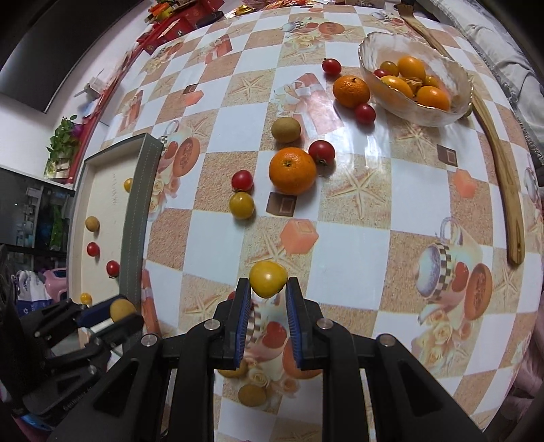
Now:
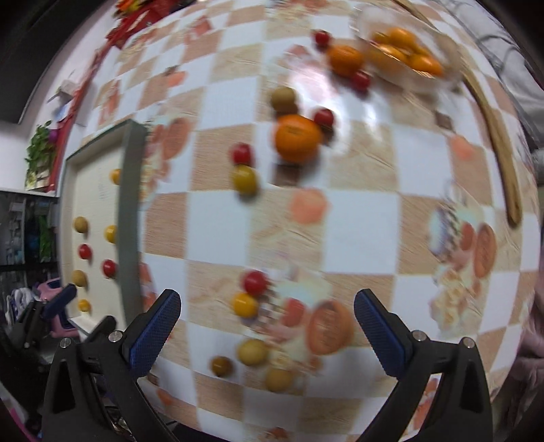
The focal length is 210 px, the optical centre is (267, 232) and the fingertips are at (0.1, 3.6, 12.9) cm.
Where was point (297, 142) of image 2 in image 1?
[289, 174]
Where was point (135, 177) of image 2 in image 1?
[146, 188]
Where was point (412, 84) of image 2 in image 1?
[415, 117]
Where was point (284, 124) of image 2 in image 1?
[280, 156]
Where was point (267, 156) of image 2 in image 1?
[266, 185]
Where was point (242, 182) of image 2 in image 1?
[238, 208]
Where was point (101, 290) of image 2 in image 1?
[103, 287]
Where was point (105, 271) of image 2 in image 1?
[109, 270]
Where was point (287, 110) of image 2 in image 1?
[288, 140]
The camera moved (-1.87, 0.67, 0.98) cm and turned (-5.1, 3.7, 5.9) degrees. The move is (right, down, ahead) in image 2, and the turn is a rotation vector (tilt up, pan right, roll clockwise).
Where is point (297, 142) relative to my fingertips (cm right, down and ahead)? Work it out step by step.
Match in image 1: (289, 174)
Lens distortion: small
Corrected for the turn = (289, 174) rotated by (5.1, -3.7, -5.9) degrees = (269, 152)
Disparity in x = 269 - 297 = -28 px
Pixels from centre = 269 - 267 = 2 px
Depth = (focal length * move right - pixels from centre * move ahead) / disparity = (210 * (-1.87) - 2 * 0.98) / (-28) = (-392.7 - 1.96) / (-28) = -394.66 / (-28) = 14.1 cm
Right of the camera ~ 2.2 cm
Down from the camera ~ -6.5 cm
From the fingertips = (right, down, depth) - fingertips = (2.2, -6.5, 14.1) - (0.1, 3.6, 12.9) = (2.1, -10.1, 1.2) cm
Between the fingers? no
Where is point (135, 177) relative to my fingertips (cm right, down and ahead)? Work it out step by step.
Match in image 1: (146, 188)
Lens distortion: too large to triangulate
Depth ~ 20.2 cm
Right of the camera ~ -15.2 cm
Down from the camera ~ -6.4 cm
From the fingertips = (right, down, depth) - fingertips = (-15.2, -6.4, 20.2) - (0.1, 3.6, 12.9) = (-15.3, -10.0, 7.3) cm
Between the fingers? no
